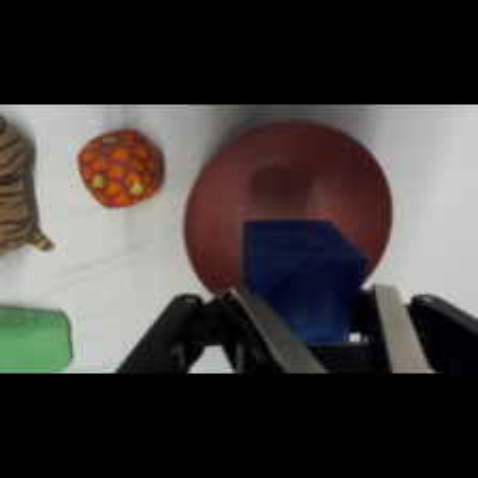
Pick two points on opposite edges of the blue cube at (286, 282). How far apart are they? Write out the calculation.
Actual span: about 5.2 cm
Edges: (246, 282), (361, 282)
Span in the image = 361 - 246 = 115 px
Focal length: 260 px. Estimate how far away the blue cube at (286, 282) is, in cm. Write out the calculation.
Depth = focal length * actual span / span in the image = 260 * 5.2 / 115 = 11.8 cm
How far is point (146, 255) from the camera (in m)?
0.285
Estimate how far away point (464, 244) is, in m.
0.292
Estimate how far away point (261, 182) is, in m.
0.258
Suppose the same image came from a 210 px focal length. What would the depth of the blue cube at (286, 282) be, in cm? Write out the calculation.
Depth = focal length * actual span / span in the image = 210 * 5.2 / 115 = 9.5 cm
